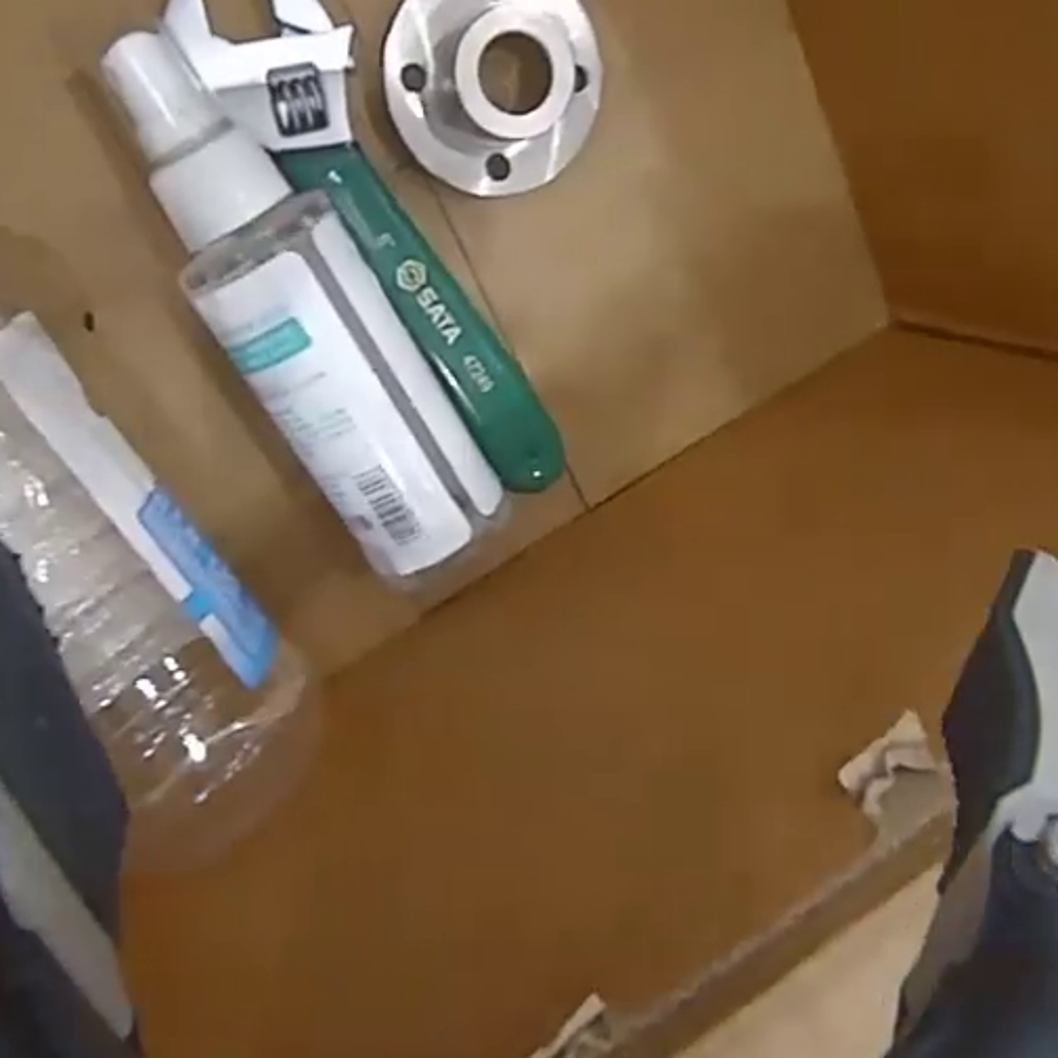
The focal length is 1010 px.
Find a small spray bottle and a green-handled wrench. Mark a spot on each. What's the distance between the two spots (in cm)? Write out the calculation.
Small spray bottle: at (273, 283), depth ≈ 21.8 cm
Green-handled wrench: at (283, 84), depth ≈ 23.1 cm
Offset in the image plane ≈ 5.0 cm
Depth offset = 23.1 - 21.8 = 1.3 cm
Straight-line distance = √(offset in the image plane² + depth offset²) = √(5.0² + 1.3²) = 5.2 cm
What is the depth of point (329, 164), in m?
0.238
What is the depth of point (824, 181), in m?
0.293
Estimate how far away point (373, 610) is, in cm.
27.8
